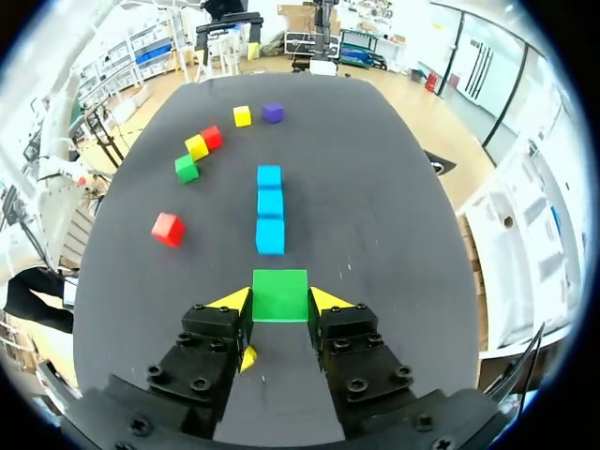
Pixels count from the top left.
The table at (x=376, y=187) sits 284 mm from the camera.
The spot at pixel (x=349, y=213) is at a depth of 261 mm.
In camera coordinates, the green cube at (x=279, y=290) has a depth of 102 mm.
